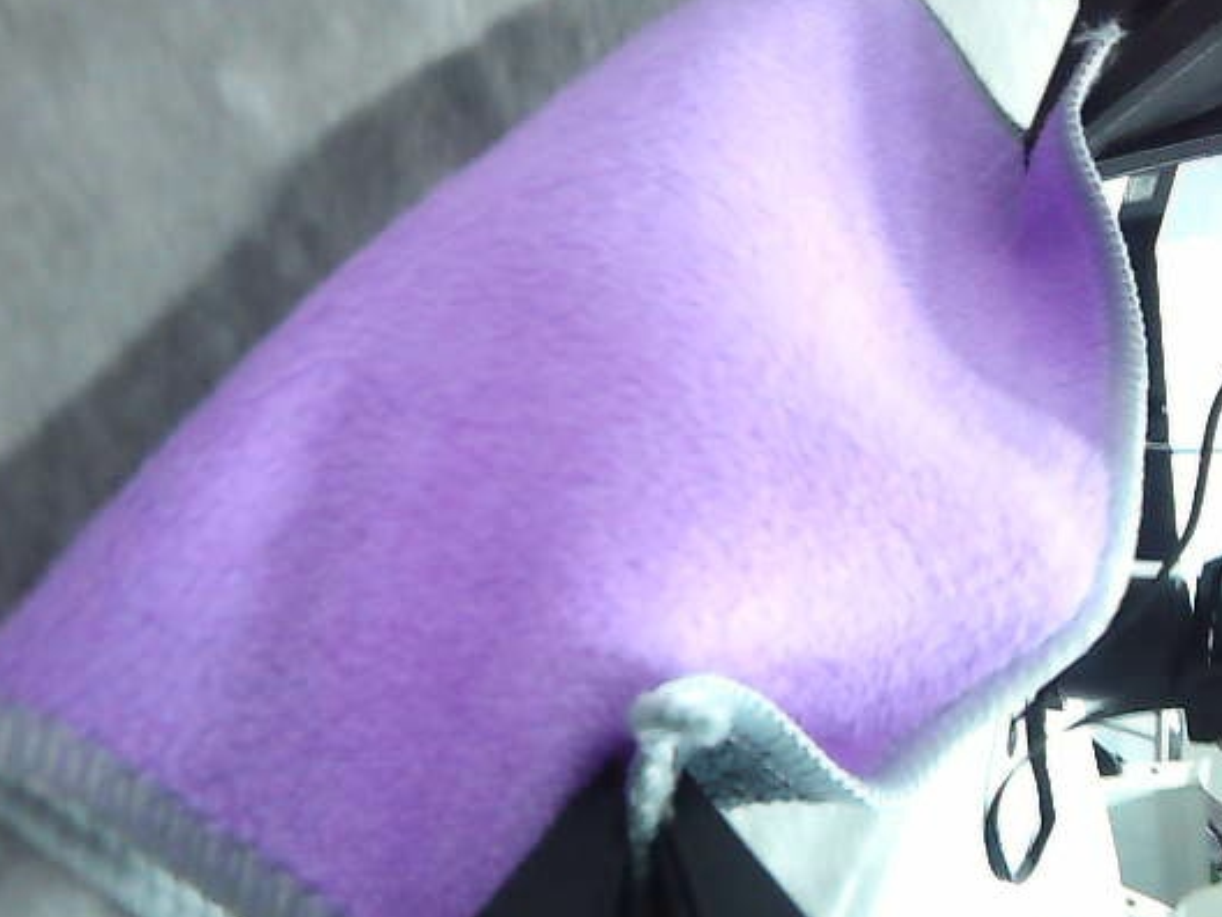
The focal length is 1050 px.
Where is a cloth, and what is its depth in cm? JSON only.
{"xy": [739, 385], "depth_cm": 14.8}
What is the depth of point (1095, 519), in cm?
17.2
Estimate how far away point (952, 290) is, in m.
0.183
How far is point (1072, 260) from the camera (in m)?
0.193
